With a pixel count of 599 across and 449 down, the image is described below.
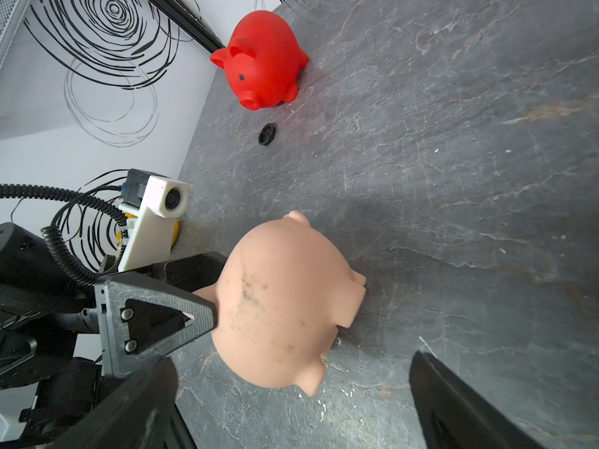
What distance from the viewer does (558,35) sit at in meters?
0.178

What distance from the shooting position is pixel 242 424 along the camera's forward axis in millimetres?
268

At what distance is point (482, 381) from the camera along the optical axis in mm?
153

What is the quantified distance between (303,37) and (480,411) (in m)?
0.486

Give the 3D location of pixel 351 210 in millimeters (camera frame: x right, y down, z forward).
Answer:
(51, -13, 252)

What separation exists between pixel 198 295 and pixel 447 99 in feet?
0.824

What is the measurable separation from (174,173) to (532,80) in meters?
0.747

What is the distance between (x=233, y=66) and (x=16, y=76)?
518 mm

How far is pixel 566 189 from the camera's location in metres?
0.153

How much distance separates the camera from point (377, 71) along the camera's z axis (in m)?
0.282

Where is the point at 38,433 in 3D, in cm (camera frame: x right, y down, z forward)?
(-32.7, 24.5, 30.5)

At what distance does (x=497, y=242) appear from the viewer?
6.59 inches

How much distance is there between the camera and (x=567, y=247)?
0.146 metres

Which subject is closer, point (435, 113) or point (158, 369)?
point (158, 369)

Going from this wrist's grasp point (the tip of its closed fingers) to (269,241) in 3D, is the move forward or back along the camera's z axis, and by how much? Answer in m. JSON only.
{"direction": "forward", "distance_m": 0.063}

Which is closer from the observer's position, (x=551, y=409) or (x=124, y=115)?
(x=551, y=409)

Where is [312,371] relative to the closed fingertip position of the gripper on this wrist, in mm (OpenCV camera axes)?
(5, 34, 61)

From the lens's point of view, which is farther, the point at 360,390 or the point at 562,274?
the point at 360,390

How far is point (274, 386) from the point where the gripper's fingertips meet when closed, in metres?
0.079

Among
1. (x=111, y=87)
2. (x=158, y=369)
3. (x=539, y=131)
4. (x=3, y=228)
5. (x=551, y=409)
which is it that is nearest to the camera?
(x=158, y=369)

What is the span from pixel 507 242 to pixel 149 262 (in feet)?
0.907

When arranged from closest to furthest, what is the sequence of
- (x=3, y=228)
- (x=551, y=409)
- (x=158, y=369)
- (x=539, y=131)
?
1. (x=158, y=369)
2. (x=551, y=409)
3. (x=539, y=131)
4. (x=3, y=228)

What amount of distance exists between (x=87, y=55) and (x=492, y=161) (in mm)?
798

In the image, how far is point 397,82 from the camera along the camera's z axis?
0.259 m

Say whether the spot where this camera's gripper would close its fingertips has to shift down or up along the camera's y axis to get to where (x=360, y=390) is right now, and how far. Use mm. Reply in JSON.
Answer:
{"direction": "down", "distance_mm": 70}

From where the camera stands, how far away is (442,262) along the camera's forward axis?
186 millimetres

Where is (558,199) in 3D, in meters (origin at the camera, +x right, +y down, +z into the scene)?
(0.154, -0.014, 0.154)
